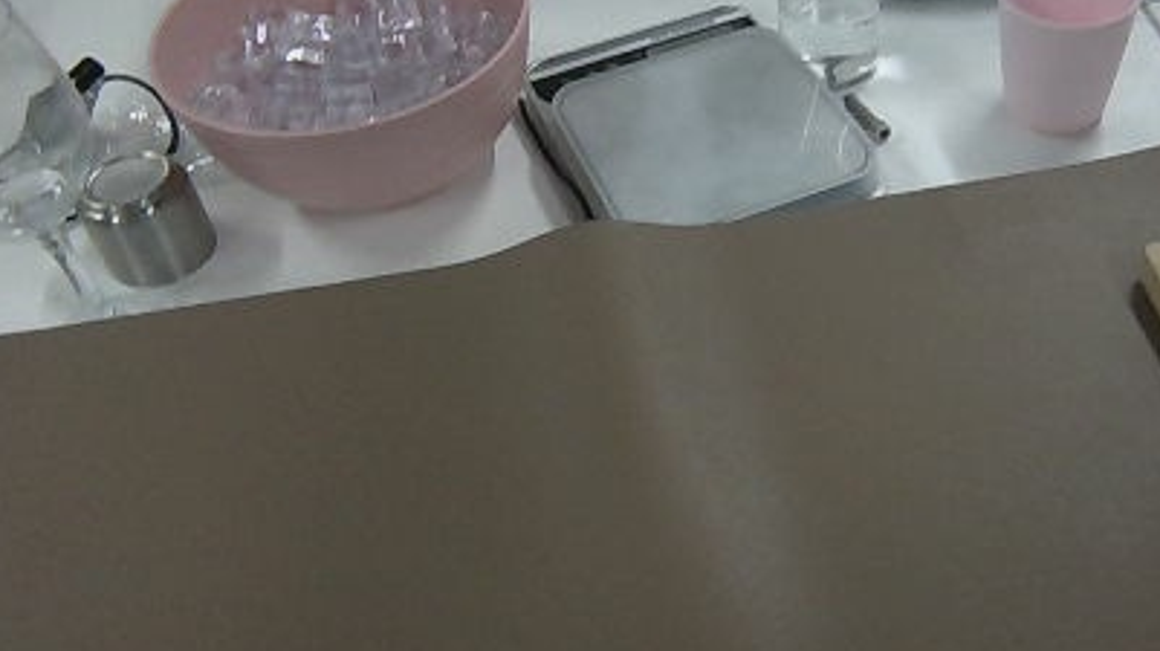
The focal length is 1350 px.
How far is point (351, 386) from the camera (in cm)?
51.2
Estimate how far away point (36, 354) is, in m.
0.531
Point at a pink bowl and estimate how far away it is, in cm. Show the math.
Pixel: (389, 160)
Opposite edges: (151, 65), (522, 65)
Span in the image = 522 - 151 = 371 px
True span ≈ 18.8 cm
Distance = focal length × true span / span in the image = 1350 × 18.8 / 371 = 68.4 cm
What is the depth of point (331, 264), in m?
0.700
